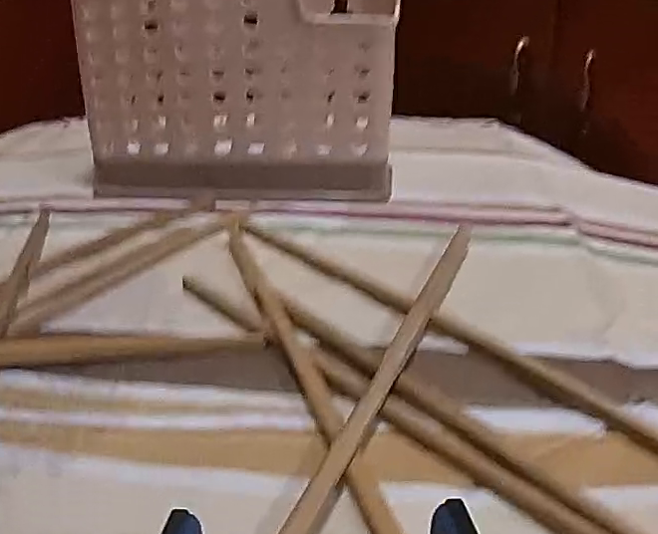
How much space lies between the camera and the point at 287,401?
19.7cm

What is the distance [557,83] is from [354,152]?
0.410m

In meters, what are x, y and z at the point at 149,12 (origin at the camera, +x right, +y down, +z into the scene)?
(-0.095, -0.142, 0.303)

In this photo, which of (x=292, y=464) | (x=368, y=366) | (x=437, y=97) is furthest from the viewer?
(x=437, y=97)

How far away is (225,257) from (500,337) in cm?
13.2

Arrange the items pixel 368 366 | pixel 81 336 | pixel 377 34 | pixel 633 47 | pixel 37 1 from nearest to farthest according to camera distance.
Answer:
pixel 368 366, pixel 81 336, pixel 377 34, pixel 633 47, pixel 37 1

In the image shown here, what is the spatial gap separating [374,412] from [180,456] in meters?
0.062

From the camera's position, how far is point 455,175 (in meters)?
0.383

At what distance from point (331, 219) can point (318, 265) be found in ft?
0.176

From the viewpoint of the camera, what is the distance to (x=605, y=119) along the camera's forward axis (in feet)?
2.027

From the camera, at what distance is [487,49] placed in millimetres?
669

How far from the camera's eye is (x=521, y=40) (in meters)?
0.638

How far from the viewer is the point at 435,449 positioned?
0.176m

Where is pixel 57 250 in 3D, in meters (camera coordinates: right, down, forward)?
(-0.141, -0.012, 0.298)

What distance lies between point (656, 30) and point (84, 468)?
644 millimetres

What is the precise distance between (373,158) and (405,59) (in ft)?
1.489

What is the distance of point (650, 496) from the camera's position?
15.6 cm

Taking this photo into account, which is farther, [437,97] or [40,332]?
[437,97]

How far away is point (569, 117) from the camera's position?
25.23 inches

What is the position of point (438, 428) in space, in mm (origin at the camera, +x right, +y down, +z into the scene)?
(34, 50, 183)

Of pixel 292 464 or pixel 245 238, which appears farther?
pixel 245 238

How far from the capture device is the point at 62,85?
0.904m

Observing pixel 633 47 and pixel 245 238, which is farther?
pixel 633 47
